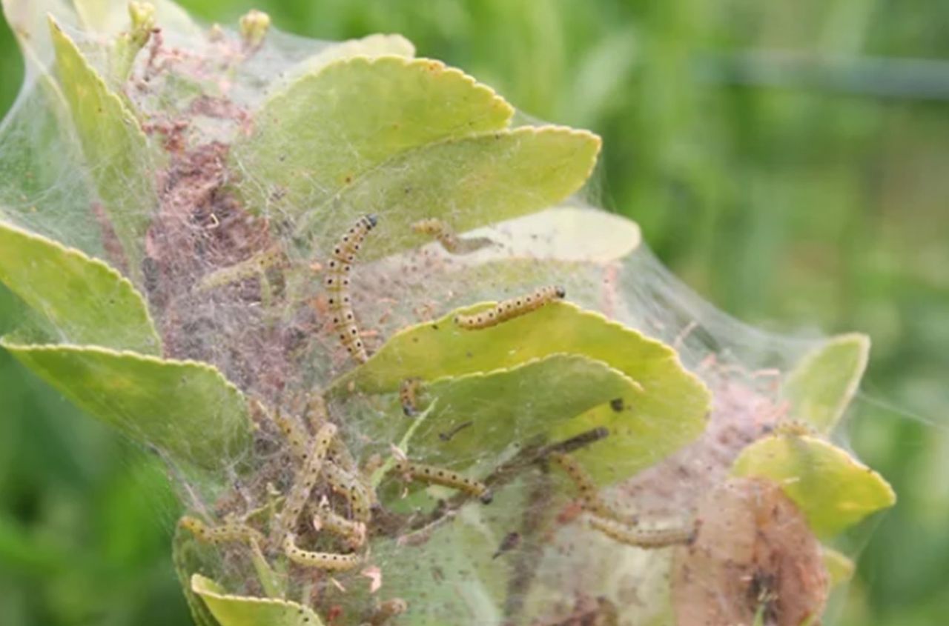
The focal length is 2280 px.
how long is the thing, the caterpillar at (342,286)
Reply in plain English. Answer: Judging from the image, the caterpillar at (342,286) is about 0.6 inches long.
Do you know how wide the curled leaf at (817,479) is? Reply in plain English. Answer: Width-wise, the curled leaf at (817,479) comes in at 0.3 inches.
For a two-finger grasp, how wide is the caterpillar at (342,286)? Reply in plain English. Answer: To fit around the caterpillar at (342,286), the fingers should spread 0.1 inches.
I need the width of the green leaf at (542,338). Reply in plain English. Answer: The real width of the green leaf at (542,338) is roughly 0.6 inches.
i need the depth for the green leaf at (542,338)
Reply in plain English. Answer: The distance from the camera to the green leaf at (542,338) is 10.0 inches.
what length is the green leaf at (542,338)
Reply in plain English. Answer: The true length of the green leaf at (542,338), not its pixel size, is 1.4 inches.
